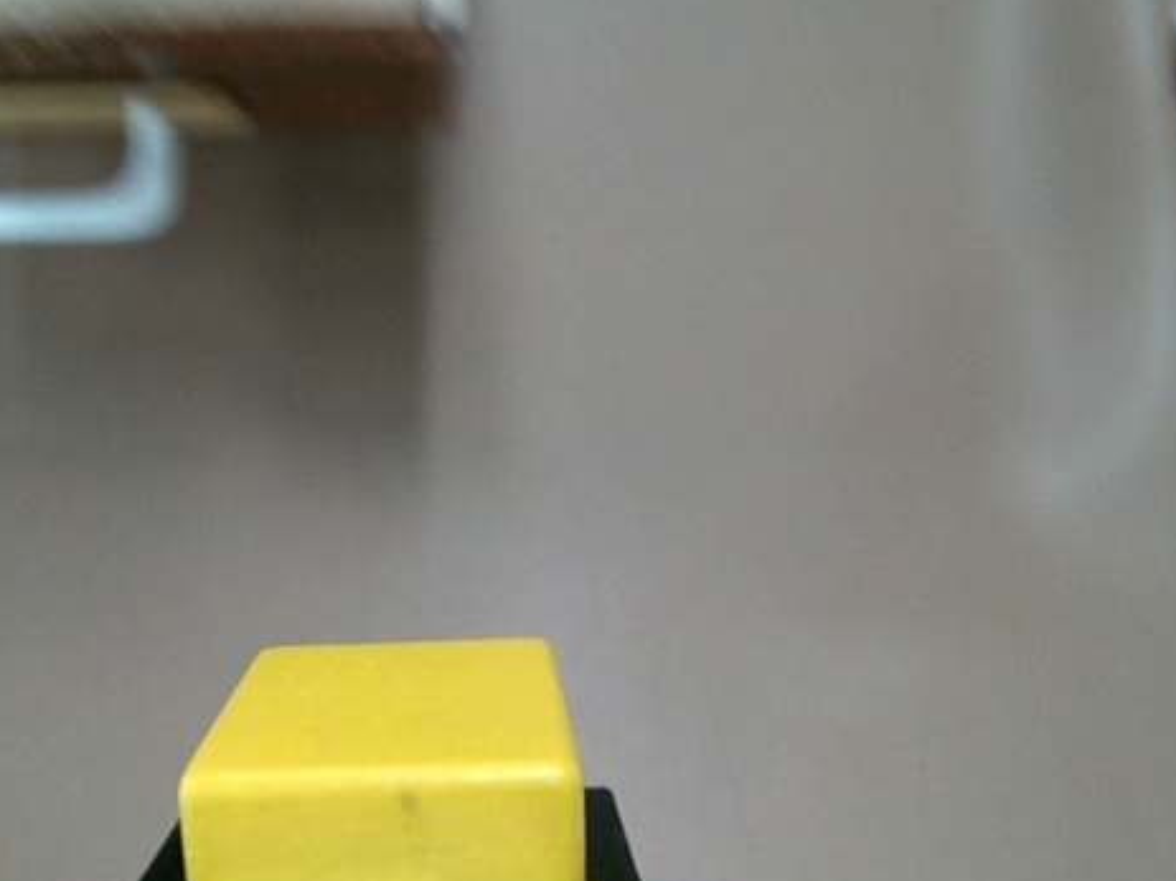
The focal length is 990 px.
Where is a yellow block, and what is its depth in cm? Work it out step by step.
Location: (379, 795)
Endpoints: (186, 860), (582, 860)
Apparent span = 582 - 186 = 396 px
Actual span ≈ 4.9 cm
Distance = focal length · actual span / apparent span = 990 · 4.9 / 396 = 12.2 cm
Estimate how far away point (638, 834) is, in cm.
42.2
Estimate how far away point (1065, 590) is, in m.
0.424
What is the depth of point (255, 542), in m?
0.415
